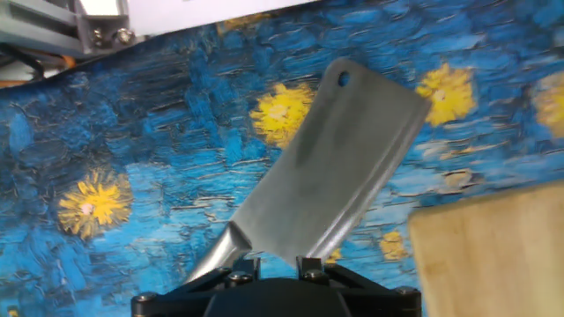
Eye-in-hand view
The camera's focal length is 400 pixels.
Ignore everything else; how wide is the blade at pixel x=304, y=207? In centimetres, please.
7.9
